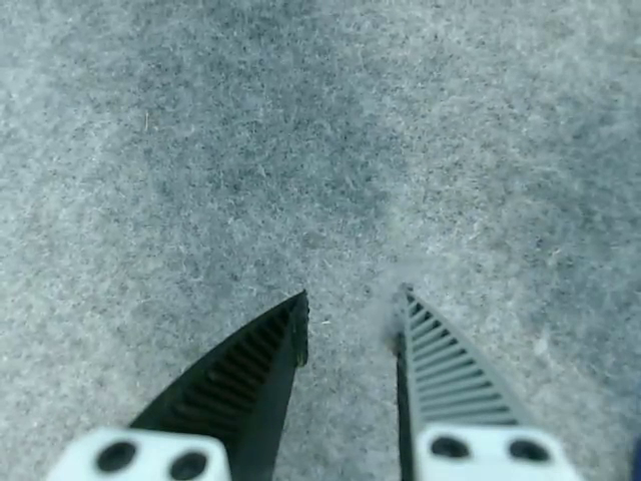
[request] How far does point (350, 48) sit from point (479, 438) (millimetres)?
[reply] 133 millimetres
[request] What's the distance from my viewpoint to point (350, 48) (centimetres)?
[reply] 16.1 centimetres
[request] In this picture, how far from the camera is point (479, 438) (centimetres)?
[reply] 7.5 centimetres
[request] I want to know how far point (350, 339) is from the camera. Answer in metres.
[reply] 0.163 metres
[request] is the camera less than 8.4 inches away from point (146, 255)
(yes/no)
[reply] Yes
